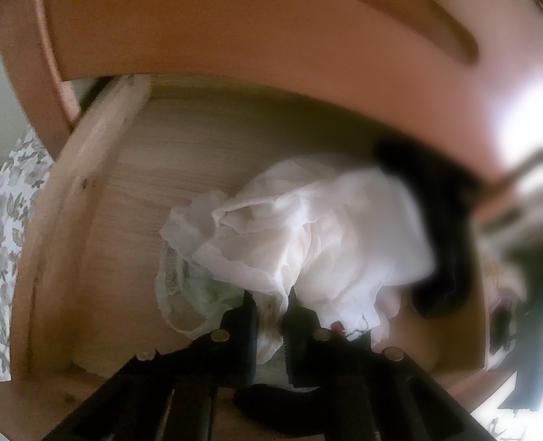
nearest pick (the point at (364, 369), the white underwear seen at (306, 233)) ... point at (364, 369)
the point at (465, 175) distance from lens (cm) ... 19.8
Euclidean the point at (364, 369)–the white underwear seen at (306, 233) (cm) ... 8.2
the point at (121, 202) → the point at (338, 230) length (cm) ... 16.5
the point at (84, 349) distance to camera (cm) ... 11.3
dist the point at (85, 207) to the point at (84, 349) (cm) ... 10.7
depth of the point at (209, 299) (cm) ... 14.7
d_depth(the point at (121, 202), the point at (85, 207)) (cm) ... 2.6
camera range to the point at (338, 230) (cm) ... 14.2
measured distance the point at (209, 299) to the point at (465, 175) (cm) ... 28.4
